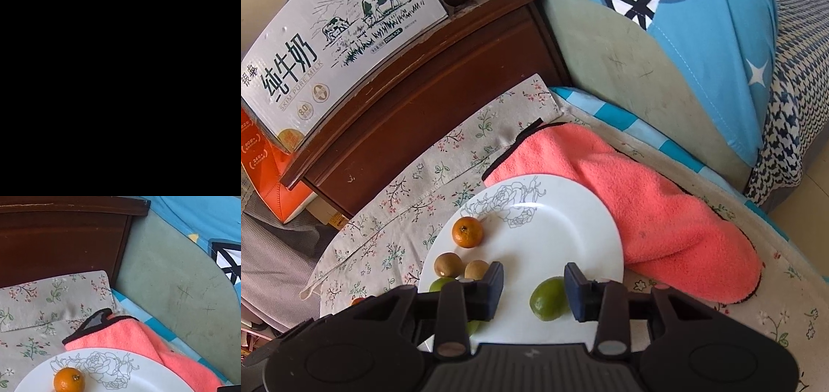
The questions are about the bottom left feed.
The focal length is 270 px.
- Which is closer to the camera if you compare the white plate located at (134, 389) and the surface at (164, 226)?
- The white plate located at (134, 389).
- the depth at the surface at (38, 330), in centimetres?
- 35.3 cm.
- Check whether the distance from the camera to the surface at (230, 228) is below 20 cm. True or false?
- False.
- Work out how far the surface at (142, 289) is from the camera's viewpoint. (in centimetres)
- 49.7 cm.
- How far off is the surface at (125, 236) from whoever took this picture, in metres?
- 0.491 m.
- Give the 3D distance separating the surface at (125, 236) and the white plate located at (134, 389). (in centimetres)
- 29.7 cm.
